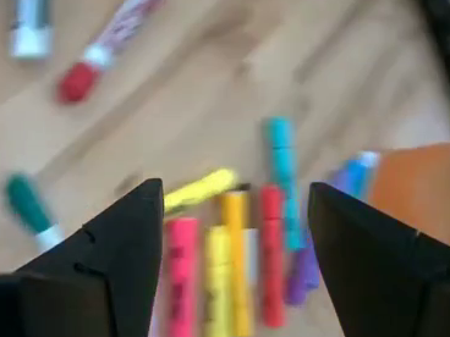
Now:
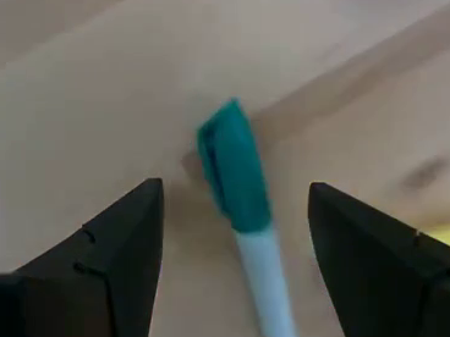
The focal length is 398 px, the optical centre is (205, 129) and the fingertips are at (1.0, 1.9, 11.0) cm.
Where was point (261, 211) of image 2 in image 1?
[46, 220]
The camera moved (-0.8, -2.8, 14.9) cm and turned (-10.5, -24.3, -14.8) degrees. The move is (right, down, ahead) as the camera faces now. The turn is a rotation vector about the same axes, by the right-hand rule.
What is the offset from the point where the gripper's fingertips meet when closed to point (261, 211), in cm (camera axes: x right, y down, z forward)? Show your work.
Match in image 1: (46, 220)
Lens distortion: small
Without the rotation = (46, 220) rotated by (10.5, 24.3, 14.8) degrees = (215, 123)
Parallax in y = 123 - 211 = -88 px
Pixels from centre = 123 - 129 = -6 px
Depth = (focal length × move down - pixels from centre × move ahead) / parallax = (398 × (-2.8) - (-6) × 14.9) / (-88) = (-1114.4 - (-89.4)) / (-88) = -1025 / (-88) = 11.6 cm
Right of the camera = (x - centre x) × depth / focal length = (261 - 205) × 11.6 / 398 = 1.6 cm
Down from the camera = (y - centre y) × depth / focal length = (211 - 129) × 11.6 / 398 = 2.4 cm
Offset = (right, down, depth) - fingertips = (1.6, 2.4, 11.6) - (1.0, 1.9, 11.0) = (0.6, 0.5, 0.6) cm
Between the fingers? yes
